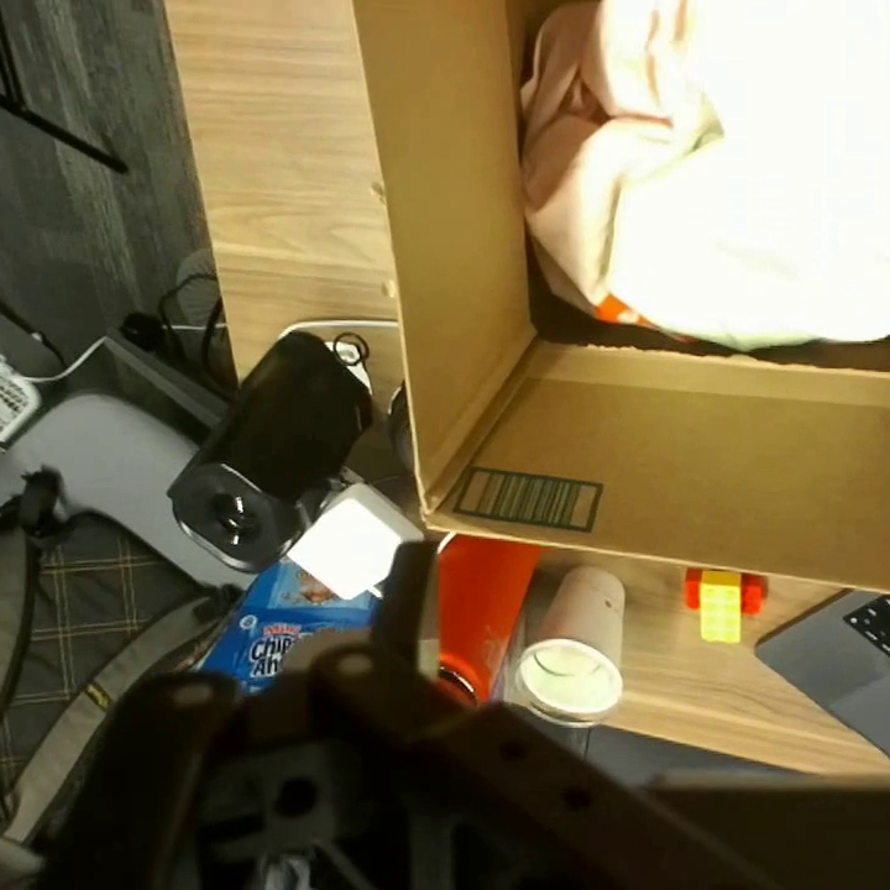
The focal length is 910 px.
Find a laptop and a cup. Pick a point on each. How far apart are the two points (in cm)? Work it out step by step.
Laptop: at (858, 656), depth ≈ 79.8 cm
Cup: at (566, 671), depth ≈ 78.6 cm
Difference across the image ≈ 25.8 cm
Depth difference = 79.8 - 78.6 = 1.2 cm
Distance = √(difference across the image² + depth difference²) = √(25.8² + 1.2²) = 25.8 cm
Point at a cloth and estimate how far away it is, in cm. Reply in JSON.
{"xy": [781, 144], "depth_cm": 50.3}
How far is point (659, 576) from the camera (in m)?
0.82
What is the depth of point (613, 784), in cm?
8.7
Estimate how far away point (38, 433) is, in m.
1.25
